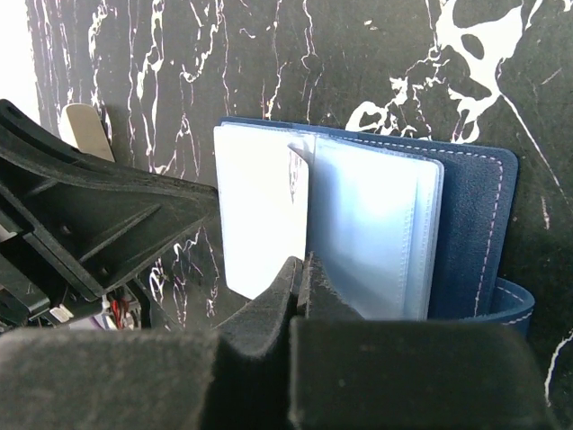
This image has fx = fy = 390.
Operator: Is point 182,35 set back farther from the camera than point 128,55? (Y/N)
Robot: N
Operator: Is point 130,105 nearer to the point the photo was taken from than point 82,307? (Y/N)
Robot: N
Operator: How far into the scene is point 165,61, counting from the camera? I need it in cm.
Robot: 26.8
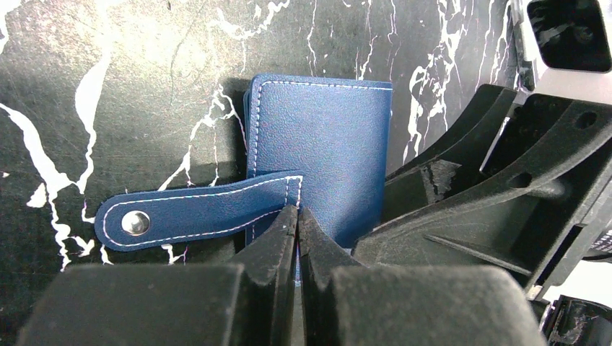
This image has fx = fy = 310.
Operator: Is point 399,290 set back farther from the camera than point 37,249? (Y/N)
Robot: N
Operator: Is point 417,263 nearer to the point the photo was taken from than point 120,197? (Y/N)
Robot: N
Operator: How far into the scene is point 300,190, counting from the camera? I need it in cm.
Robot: 14.7
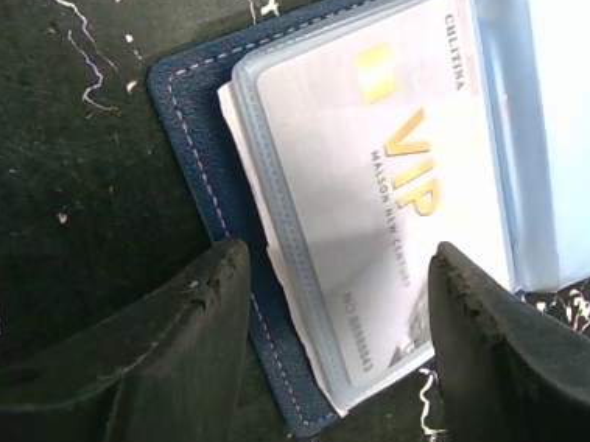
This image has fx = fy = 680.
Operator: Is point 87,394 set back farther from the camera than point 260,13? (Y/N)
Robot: N
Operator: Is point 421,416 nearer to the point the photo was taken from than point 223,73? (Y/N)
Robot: N
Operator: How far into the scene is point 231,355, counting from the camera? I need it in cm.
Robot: 12.6
